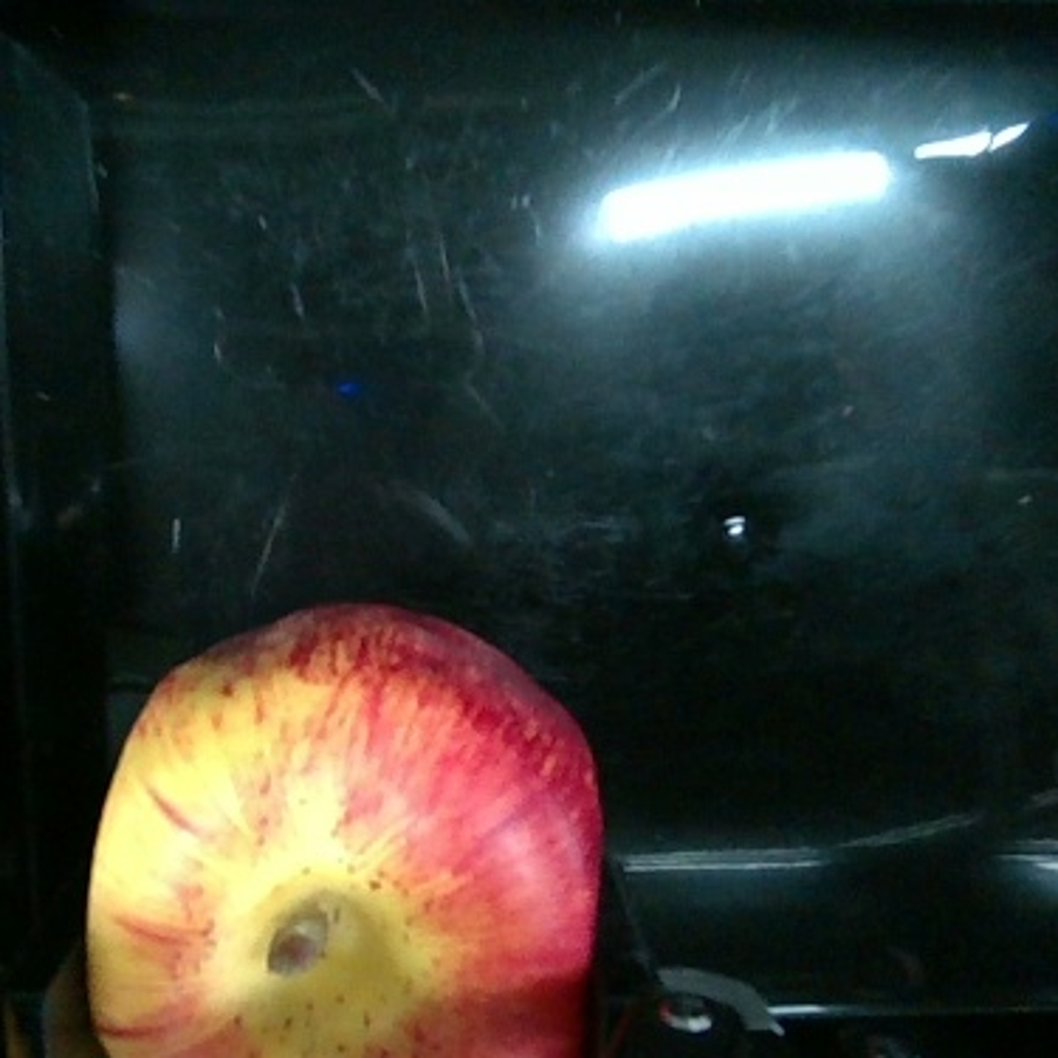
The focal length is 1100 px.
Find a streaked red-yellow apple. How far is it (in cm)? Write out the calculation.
Pixel: (345, 898)
Opposite edges: (91, 883), (595, 919)
Apparent span = √((595 − 91)² + (919 − 883)²) = 505 px
True span ≈ 5.9 cm
Depth = focal length × true span / apparent span = 1100 × 5.9 / 505 = 12.9 cm
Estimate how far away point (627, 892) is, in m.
0.144
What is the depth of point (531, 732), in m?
0.130
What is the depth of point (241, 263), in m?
0.218
